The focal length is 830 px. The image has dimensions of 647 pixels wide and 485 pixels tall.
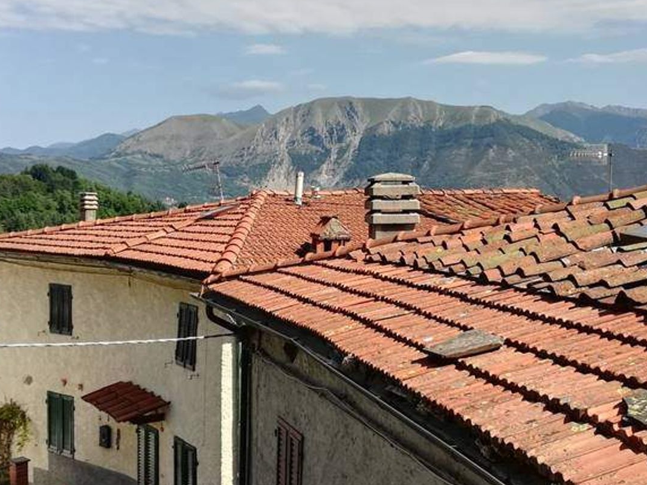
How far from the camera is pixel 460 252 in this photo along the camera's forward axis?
8.28 metres

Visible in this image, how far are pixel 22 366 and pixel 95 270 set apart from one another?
3.87 m

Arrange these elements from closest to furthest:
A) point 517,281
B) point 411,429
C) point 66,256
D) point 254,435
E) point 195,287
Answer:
point 411,429, point 517,281, point 254,435, point 195,287, point 66,256

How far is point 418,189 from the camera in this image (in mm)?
11826

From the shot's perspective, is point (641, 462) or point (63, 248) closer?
point (641, 462)

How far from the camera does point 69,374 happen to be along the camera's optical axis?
18233 mm

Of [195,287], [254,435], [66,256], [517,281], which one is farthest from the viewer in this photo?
[66,256]

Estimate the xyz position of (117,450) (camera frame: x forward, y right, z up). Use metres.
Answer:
(17.22, -4.27, -4.32)

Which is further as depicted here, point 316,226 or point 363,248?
point 316,226

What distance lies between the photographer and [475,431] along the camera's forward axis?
4207 mm

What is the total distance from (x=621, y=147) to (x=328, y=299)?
18024mm

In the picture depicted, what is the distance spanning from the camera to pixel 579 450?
3.64 metres

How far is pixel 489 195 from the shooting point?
22164mm

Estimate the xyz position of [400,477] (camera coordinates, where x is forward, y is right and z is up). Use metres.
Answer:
(5.63, 0.53, -1.61)

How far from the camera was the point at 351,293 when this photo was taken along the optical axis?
7758mm

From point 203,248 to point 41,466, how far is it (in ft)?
26.5

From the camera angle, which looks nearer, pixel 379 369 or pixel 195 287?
pixel 379 369

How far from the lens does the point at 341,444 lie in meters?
6.71

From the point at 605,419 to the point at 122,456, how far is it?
1482 cm

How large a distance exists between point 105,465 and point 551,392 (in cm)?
1503

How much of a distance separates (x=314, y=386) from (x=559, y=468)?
12.5 ft

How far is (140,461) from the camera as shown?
54.0ft

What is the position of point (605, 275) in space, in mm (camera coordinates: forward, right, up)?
(6099, 2095, -248)
